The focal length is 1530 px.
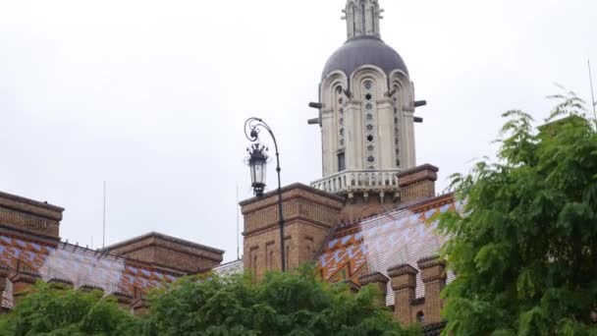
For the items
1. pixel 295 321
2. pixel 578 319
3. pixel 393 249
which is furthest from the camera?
pixel 393 249

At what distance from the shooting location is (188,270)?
67.4 m

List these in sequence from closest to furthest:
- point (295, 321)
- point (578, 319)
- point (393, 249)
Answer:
point (578, 319), point (295, 321), point (393, 249)

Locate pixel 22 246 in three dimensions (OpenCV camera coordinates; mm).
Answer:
(-10954, 3094, 60625)

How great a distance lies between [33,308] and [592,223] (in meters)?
18.7

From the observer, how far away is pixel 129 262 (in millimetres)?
64875

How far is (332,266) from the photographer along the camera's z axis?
57531 millimetres

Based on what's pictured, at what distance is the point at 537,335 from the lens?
31828mm

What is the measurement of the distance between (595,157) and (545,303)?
3.24 m

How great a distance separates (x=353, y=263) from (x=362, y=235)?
2340 mm

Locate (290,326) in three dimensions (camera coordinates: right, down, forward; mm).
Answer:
(-230, 4363, 42094)

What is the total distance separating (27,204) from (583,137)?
114 ft

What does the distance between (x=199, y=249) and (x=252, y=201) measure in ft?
29.2

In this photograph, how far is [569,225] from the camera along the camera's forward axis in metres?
31.7

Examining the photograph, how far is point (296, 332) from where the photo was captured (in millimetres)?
41594

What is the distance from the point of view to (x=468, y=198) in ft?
112

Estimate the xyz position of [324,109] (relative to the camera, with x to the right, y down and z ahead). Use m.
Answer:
(1.35, -3.02, 79.12)

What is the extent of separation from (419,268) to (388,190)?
27276 millimetres

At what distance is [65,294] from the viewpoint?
4459cm

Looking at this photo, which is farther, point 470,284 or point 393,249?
point 393,249

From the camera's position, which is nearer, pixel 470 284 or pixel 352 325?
pixel 470 284

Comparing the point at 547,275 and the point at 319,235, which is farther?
the point at 319,235

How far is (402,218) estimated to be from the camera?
57.7 m
